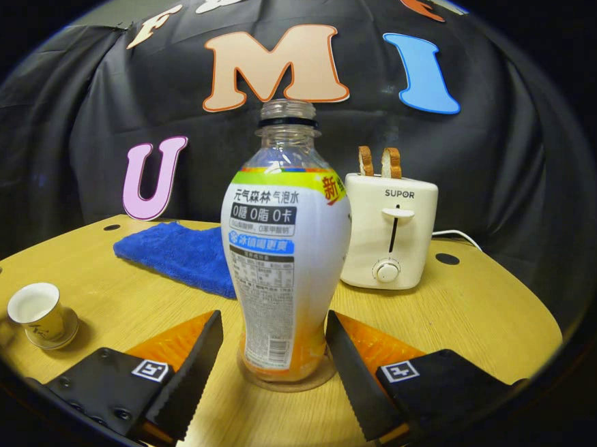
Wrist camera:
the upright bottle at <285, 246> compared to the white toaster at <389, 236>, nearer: upright bottle
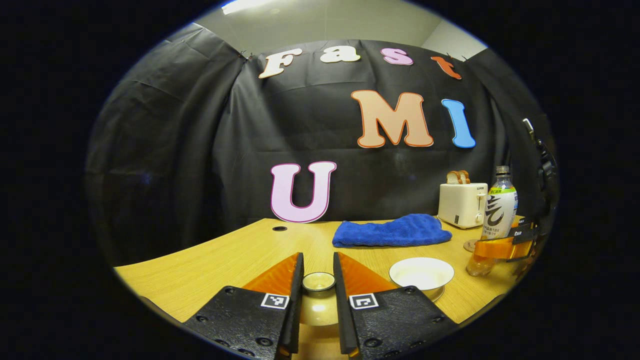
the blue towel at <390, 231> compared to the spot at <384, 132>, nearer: blue towel at <390, 231>
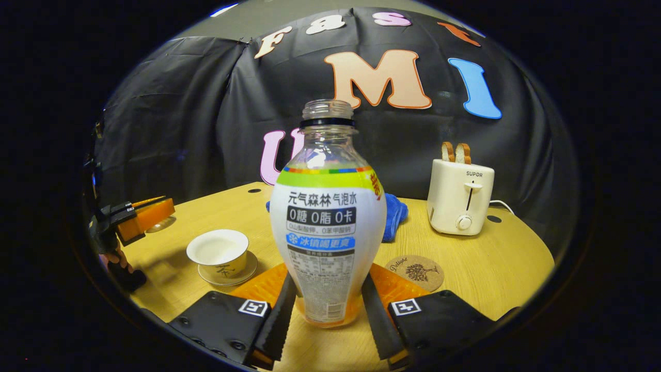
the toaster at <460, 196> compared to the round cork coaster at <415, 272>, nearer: round cork coaster
